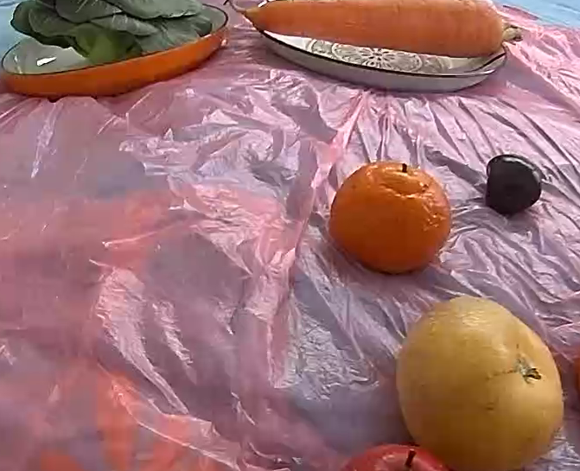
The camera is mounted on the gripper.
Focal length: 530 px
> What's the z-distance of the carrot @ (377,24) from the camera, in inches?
approx. 13.7 inches
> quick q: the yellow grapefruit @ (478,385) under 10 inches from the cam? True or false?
true
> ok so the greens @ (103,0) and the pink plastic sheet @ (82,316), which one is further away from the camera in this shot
the greens
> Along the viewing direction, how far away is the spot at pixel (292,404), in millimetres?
approx. 143 millimetres
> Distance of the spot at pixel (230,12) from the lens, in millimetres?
approx. 424 millimetres
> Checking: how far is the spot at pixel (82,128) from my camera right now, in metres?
approx. 0.263 metres
